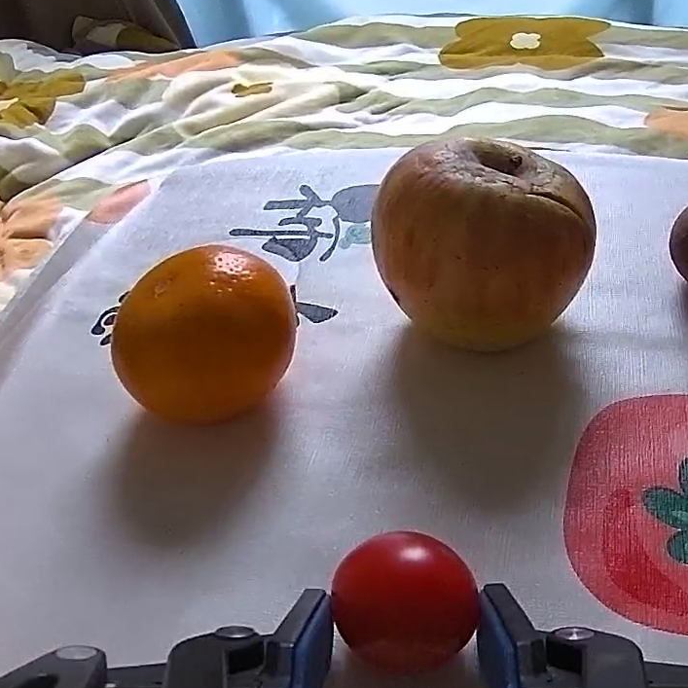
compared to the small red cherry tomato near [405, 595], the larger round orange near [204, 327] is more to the left in this shot.
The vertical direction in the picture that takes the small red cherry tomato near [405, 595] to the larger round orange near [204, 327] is up.
